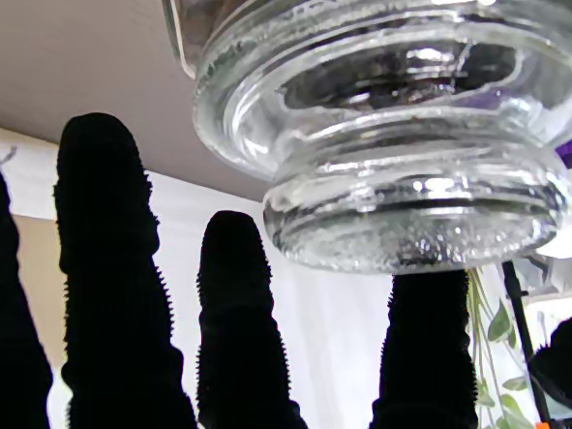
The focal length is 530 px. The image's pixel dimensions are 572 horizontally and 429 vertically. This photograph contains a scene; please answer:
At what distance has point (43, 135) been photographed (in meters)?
0.40

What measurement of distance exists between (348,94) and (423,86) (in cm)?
1.3

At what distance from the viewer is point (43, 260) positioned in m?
0.39

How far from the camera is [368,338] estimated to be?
2.234 ft

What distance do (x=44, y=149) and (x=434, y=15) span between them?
388 millimetres

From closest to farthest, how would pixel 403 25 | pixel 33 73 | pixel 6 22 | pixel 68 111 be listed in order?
pixel 403 25 → pixel 6 22 → pixel 33 73 → pixel 68 111

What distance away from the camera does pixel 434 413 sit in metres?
0.12

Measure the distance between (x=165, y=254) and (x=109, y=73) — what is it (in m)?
0.19

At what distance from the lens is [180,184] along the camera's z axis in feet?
1.66

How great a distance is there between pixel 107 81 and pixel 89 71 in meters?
0.02

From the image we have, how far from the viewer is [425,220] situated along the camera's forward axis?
0.10 meters

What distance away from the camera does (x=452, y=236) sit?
0.329 ft

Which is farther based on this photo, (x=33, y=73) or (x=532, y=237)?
(x=33, y=73)

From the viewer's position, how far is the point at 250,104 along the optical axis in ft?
0.33

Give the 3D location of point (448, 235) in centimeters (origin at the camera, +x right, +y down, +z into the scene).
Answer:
(2.9, 0.4, 10.0)

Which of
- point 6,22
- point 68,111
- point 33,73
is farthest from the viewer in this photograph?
point 68,111

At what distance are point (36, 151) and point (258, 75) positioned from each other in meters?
0.36

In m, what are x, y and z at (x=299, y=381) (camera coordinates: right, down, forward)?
(0.012, 0.170, 0.560)

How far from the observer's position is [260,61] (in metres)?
0.10

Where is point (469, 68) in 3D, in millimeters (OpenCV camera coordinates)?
(32, -26, 96)

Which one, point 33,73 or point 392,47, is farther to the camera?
point 33,73

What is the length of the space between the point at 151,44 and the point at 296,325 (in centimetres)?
36.1

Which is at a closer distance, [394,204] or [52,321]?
[394,204]
